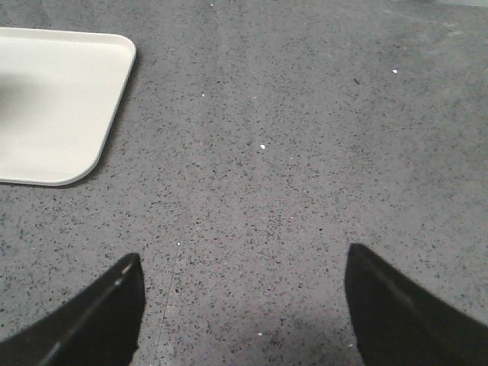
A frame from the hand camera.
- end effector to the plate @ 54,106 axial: 0.30 m
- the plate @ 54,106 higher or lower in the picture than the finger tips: higher
